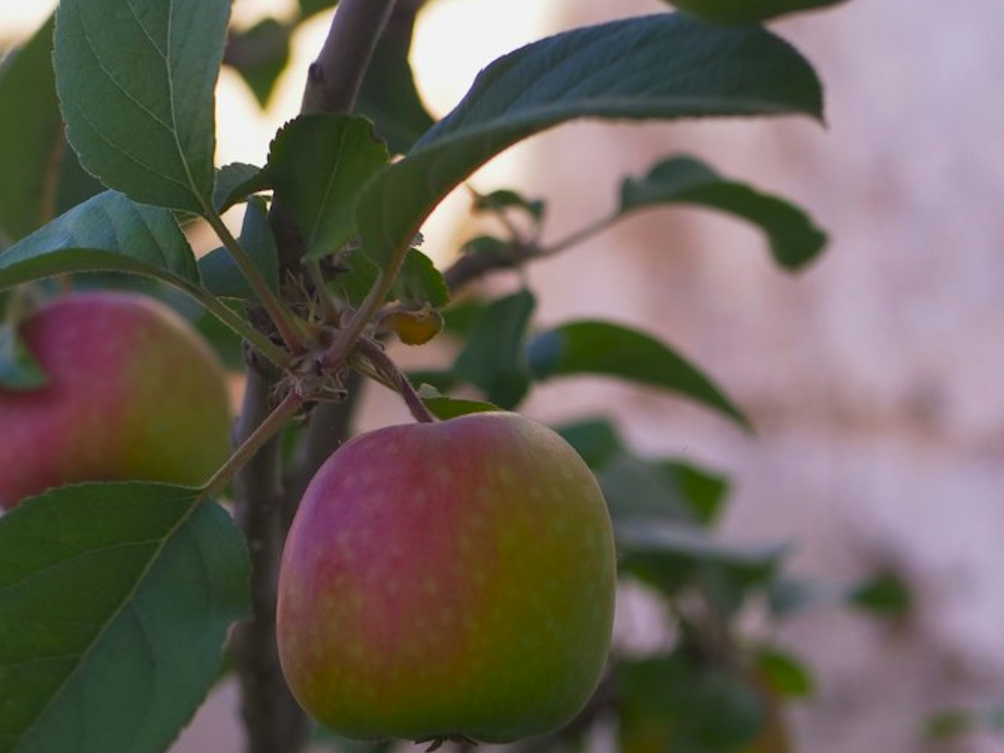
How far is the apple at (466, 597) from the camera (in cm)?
31.3
